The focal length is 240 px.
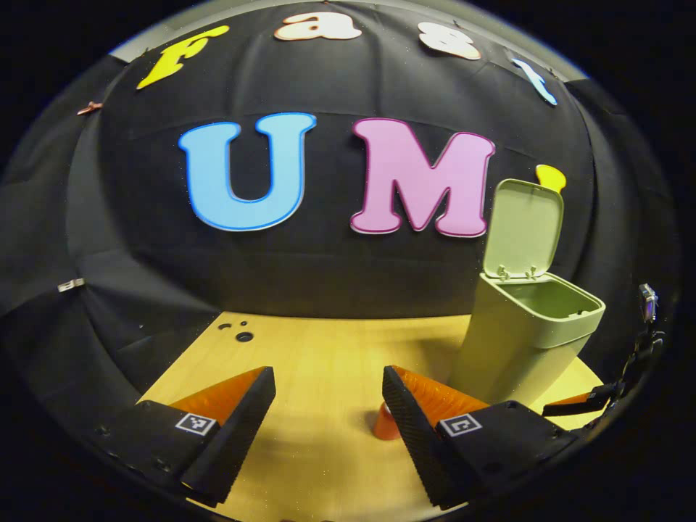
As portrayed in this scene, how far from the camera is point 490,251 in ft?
1.164

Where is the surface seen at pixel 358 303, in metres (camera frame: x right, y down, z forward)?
(0.031, 0.135, 0.642)

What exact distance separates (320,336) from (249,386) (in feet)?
1.712

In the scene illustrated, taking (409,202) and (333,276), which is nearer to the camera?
(409,202)

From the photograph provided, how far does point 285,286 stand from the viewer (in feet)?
1.991

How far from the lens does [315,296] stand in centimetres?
62.5

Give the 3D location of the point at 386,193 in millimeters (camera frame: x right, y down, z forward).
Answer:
(89, -173, 505)

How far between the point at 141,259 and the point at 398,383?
0.786m

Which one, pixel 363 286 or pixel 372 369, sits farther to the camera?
pixel 363 286

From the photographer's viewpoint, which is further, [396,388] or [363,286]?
[363,286]

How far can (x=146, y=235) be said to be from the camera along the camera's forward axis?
495mm

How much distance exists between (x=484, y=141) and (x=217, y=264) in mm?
806

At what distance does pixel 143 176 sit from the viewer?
1.393 ft

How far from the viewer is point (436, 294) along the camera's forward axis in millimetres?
637

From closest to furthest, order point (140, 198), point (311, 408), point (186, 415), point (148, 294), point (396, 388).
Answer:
point (186, 415)
point (396, 388)
point (311, 408)
point (140, 198)
point (148, 294)

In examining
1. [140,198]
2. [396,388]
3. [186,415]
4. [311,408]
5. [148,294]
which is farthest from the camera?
[148,294]

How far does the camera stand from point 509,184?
30.9cm

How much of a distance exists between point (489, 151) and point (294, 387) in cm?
78.1

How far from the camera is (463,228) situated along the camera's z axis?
0.533 m

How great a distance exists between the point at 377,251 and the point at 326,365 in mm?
335

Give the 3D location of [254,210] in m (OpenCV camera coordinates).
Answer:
(-0.220, -0.138, 0.505)

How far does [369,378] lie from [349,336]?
6.97 inches

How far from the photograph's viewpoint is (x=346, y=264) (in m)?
0.584
